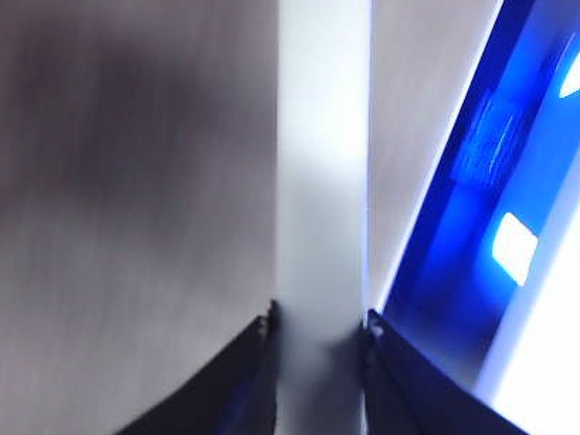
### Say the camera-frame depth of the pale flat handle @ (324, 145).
The pale flat handle @ (324, 145) has a depth from the camera of 11.8 centimetres.

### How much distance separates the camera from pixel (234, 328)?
In camera coordinates, pixel (234, 328) has a depth of 22.7 centimetres.

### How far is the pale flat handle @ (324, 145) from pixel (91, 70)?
The direct distance between the pale flat handle @ (324, 145) and pixel (91, 70) works out to 12.7 centimetres.

